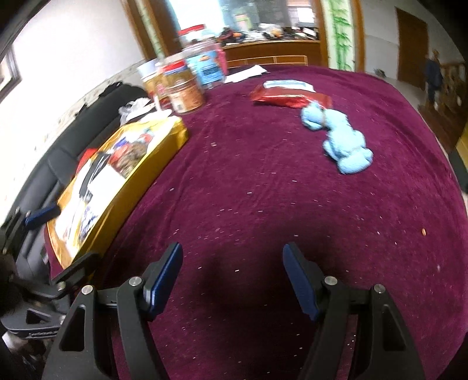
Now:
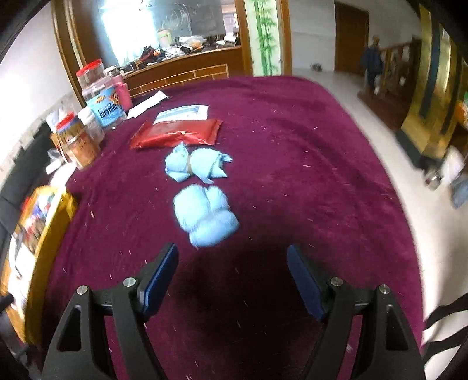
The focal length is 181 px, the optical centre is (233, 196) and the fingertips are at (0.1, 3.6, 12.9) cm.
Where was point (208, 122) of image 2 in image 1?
[322, 95]
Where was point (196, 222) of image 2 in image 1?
[351, 150]
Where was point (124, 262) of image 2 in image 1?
[268, 181]
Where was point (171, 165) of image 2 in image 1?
[309, 114]
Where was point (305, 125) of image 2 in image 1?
[393, 115]
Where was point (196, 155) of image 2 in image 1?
[328, 112]
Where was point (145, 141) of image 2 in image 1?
[267, 97]
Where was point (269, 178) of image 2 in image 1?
[378, 142]
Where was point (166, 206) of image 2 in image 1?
[306, 145]
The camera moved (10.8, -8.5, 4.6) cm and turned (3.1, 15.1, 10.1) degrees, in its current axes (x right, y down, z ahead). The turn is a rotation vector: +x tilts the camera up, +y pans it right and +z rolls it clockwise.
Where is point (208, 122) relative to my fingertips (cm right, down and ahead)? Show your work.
In image 1: (322, 95)
Lens distortion: too large to triangulate
Depth by eye ≈ 30.7 cm
Right of the camera ≈ -4.4 cm
Down from the camera ≈ -13.5 cm
Offset = (right, down, depth) − fingertips = (-4.4, -13.5, 30.7) − (0.1, 3.6, 12.9) = (-4.5, -17.1, 17.8) cm
Between the fingers? no
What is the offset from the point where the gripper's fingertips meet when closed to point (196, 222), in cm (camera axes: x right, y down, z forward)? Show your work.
In image 1: (351, 150)
Lens distortion: too large to triangulate
Depth by eye ≈ 16.1 cm
Right of the camera = (x − centre x) × depth ÷ focal length = (196 − 233) × 16.1 ÷ 181 = -3.3 cm
Down from the camera = (y − centre y) × depth ÷ focal length = (222 − 196) × 16.1 ÷ 181 = 2.3 cm
Offset = (right, down, depth) − fingertips = (-3.3, 2.3, 16.1) − (0.1, 3.6, 12.9) = (-3.4, -1.3, 3.2) cm
Between the fingers? no
